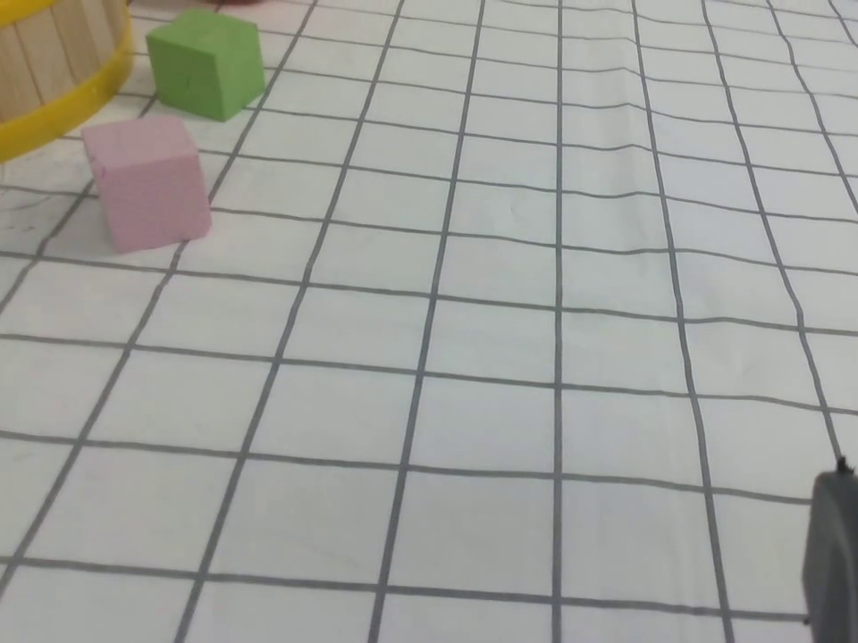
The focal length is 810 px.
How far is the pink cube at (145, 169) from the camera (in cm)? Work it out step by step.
True span: about 4.7 cm
Opposite edges: (134, 120), (164, 245)
Span in pixels = sqrt((164 - 134)^2 + (245 - 120)^2) = 129 px
Depth = focal length * true span / span in pixels = 810 * 4.7 / 129 = 29.5 cm
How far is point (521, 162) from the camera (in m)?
0.383
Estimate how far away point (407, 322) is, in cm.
29.7
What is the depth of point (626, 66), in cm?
46.4
